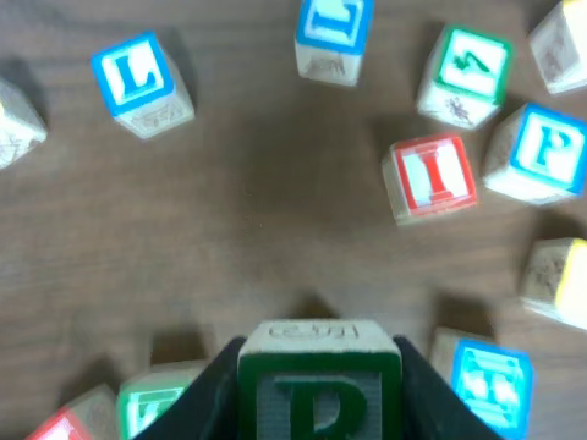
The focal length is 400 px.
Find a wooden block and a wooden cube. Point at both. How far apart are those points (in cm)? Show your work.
Wooden block: at (585, 287), depth ≈ 15.9 cm
Wooden cube: at (471, 60), depth ≈ 17.1 cm
Difference across the image ≈ 10.5 cm
Depth difference = 17.1 - 15.9 = 1.2 cm
Straight-line distance = √(difference across the image² + depth difference²) = √(10.5² + 1.2²) = 10.6 cm
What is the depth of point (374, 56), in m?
0.202
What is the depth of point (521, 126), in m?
0.167
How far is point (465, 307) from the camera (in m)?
0.188
